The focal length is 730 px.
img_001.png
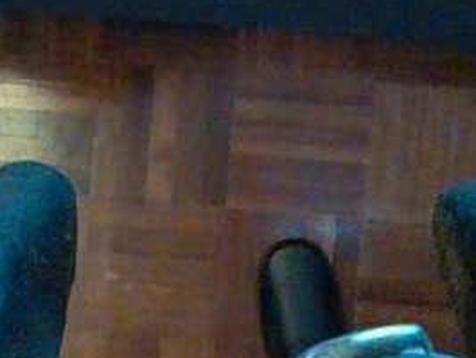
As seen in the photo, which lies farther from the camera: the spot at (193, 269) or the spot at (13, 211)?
Farther: the spot at (193, 269)

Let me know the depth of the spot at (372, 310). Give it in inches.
The depth is 26.6 inches.

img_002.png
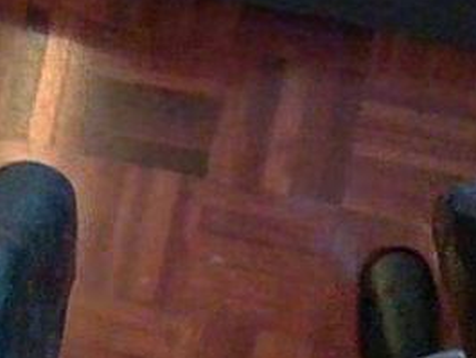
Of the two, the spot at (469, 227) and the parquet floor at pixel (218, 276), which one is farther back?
The parquet floor at pixel (218, 276) is the farther one.

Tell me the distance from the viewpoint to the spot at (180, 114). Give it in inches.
The spot at (180, 114) sits about 26.4 inches away.

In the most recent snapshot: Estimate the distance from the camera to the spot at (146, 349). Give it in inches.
I'd say 26.6 inches.

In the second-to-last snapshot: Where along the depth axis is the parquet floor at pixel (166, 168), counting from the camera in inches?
I'd say 26.3 inches.

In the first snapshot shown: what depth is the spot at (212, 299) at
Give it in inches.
The depth is 26.5 inches.

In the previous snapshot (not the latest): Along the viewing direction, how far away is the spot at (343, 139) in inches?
26.3 inches, roughly.

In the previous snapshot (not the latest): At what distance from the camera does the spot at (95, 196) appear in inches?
Around 26.4 inches.

